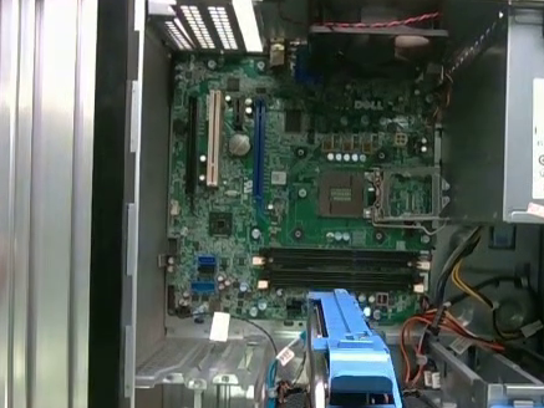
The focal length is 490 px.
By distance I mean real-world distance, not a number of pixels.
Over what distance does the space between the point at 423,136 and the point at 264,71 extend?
15.8 cm

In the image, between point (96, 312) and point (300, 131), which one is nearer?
point (96, 312)

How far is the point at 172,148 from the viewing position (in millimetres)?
462

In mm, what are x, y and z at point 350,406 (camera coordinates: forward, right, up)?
(132, 22, -56)

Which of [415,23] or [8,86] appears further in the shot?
[8,86]

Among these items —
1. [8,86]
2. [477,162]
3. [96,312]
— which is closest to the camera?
[96,312]

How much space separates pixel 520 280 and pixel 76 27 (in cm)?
48.6

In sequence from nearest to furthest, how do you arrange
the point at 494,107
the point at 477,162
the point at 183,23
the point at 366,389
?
the point at 366,389 → the point at 494,107 → the point at 477,162 → the point at 183,23

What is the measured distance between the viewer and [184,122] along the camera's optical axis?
462 millimetres

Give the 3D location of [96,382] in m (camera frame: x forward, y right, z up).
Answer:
(0.299, -0.106, -0.108)

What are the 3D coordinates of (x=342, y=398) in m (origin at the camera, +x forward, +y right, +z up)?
(0.134, 0.020, -0.055)

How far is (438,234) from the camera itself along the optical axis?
1.490 feet

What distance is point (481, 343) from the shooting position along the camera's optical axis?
1.313 ft

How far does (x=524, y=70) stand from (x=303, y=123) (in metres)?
0.200

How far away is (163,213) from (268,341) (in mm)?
148

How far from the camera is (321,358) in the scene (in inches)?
6.30

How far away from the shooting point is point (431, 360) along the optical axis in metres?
0.408

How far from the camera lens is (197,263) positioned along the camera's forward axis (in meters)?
0.455

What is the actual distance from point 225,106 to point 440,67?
0.634 feet

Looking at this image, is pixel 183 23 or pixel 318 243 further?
pixel 318 243

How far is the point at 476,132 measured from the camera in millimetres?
364

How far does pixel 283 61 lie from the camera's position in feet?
1.450

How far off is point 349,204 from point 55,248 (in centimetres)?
28.3
